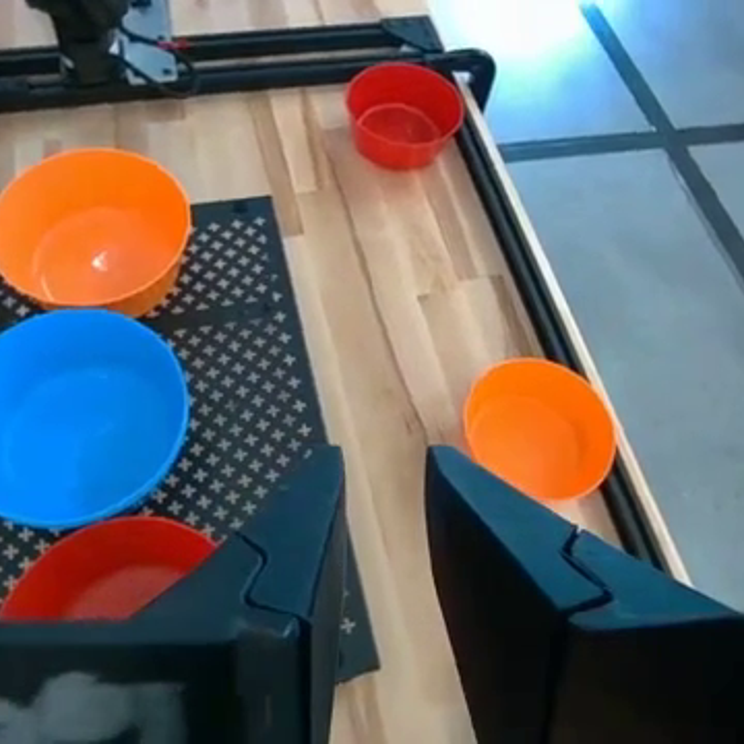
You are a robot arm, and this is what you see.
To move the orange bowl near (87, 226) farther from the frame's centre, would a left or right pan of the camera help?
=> Right
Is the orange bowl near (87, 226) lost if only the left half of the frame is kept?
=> No
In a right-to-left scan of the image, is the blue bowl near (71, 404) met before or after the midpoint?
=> After
